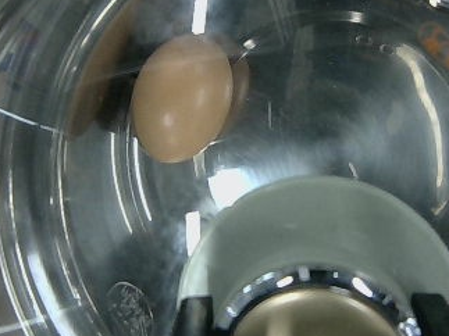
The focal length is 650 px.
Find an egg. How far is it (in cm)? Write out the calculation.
Pixel: (181, 102)
Edges: (182, 36), (182, 160)
Span in pixels = 160 - 36 = 124 px
Real span ≈ 5.4 cm
Depth = focal length × real span / span in pixels = 650 × 5.4 / 124 = 28.3 cm
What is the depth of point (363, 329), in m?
0.136
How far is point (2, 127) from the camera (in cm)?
22.0
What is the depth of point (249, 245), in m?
0.164
